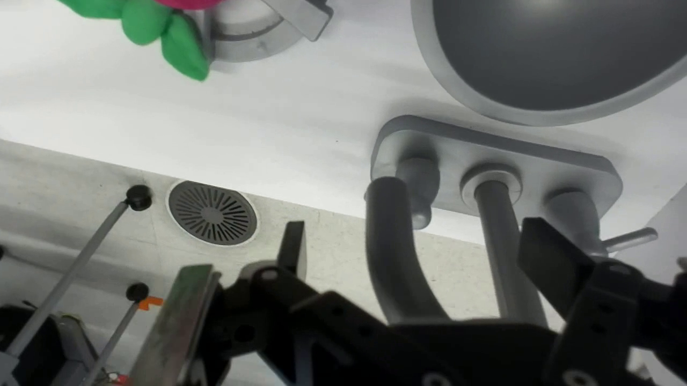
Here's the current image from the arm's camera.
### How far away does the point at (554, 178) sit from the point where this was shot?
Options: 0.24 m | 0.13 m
0.24 m

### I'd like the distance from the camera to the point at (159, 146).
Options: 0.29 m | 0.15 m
0.29 m

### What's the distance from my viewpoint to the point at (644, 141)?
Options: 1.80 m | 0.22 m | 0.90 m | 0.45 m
0.22 m

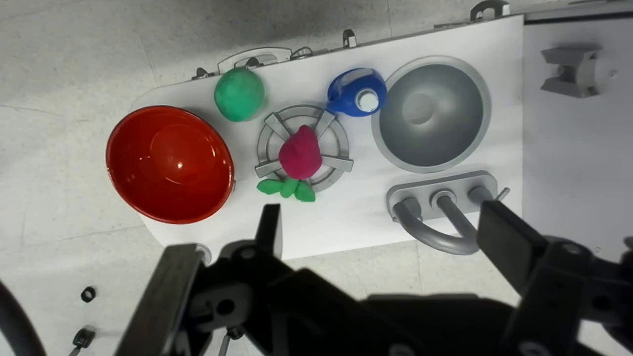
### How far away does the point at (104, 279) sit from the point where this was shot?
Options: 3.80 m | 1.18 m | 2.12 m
1.18 m

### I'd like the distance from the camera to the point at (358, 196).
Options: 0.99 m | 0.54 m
0.54 m

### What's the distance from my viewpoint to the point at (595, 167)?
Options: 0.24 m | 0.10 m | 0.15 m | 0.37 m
0.37 m

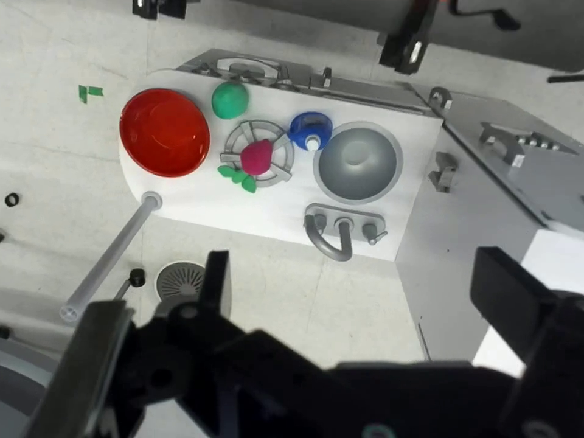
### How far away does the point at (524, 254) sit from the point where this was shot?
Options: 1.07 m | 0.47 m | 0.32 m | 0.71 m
0.47 m

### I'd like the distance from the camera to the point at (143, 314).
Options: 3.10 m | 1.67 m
1.67 m

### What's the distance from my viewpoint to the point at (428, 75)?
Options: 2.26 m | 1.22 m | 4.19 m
1.22 m

